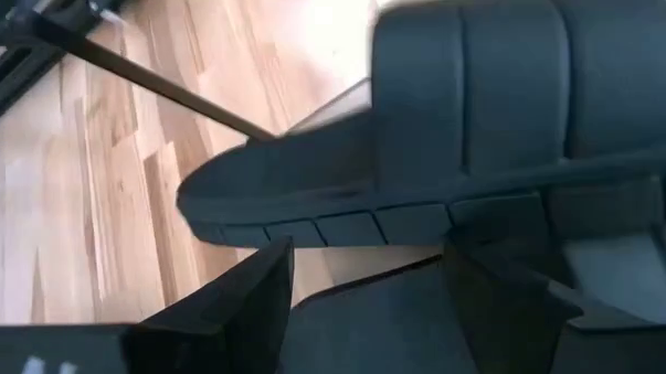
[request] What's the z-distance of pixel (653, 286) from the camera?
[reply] 9.3 cm
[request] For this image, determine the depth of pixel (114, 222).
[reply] 36.6 cm
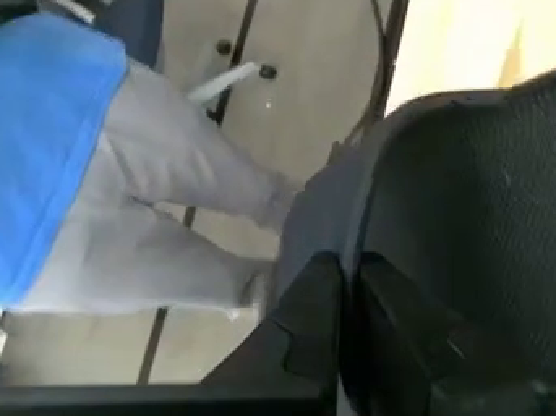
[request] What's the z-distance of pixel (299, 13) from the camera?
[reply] 207.0 cm
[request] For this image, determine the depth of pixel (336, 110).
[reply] 176.1 cm
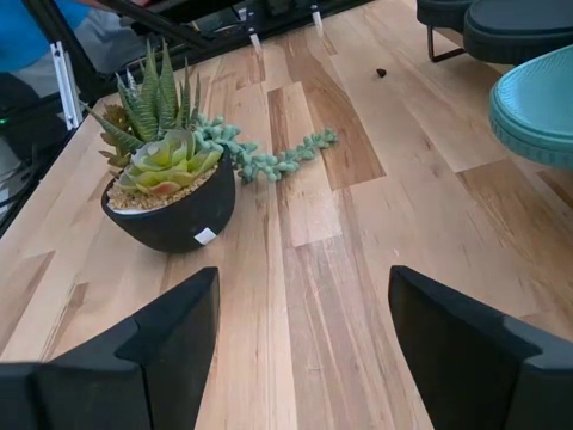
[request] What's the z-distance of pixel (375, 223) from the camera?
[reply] 27.3 cm
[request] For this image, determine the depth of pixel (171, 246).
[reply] 28.9 cm
